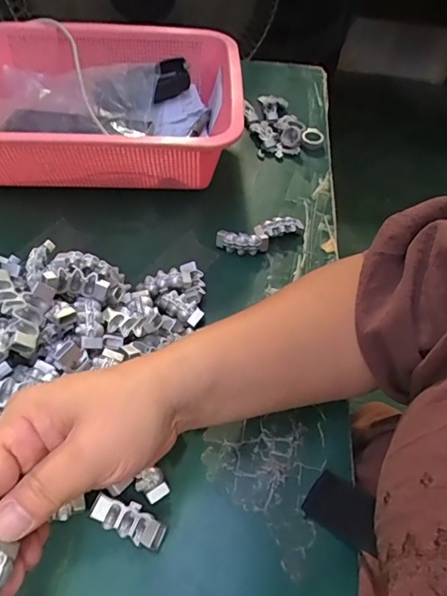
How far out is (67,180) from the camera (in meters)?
0.465

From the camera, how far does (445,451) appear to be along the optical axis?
21.2 cm

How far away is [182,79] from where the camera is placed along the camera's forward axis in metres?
0.518

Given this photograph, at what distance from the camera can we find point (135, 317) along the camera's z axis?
1.157 ft

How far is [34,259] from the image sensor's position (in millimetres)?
346

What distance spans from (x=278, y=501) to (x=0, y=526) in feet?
0.572

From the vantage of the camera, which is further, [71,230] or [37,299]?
[71,230]

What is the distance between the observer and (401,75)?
212.3 centimetres

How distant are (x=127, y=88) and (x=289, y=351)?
35.5 centimetres

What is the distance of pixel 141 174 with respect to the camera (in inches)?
17.81

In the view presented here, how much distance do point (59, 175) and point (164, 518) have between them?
33.5 centimetres

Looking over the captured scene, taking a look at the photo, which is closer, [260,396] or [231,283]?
[260,396]

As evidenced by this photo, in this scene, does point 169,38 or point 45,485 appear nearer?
point 45,485

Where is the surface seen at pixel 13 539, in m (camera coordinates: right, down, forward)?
(-0.092, 0.105, 0.201)

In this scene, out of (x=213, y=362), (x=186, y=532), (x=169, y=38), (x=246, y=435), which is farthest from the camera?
(x=169, y=38)

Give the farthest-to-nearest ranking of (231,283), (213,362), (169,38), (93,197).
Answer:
(169,38) → (93,197) → (231,283) → (213,362)

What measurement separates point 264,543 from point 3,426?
17.8 cm

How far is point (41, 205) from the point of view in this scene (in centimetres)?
46.5

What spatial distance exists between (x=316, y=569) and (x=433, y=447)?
0.402 ft

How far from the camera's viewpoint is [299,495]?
30.9cm

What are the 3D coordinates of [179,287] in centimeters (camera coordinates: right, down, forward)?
(-3.8, -0.9, 39.2)

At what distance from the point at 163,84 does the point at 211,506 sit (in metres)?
0.449

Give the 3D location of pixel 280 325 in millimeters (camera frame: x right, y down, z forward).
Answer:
(36, 18, 291)
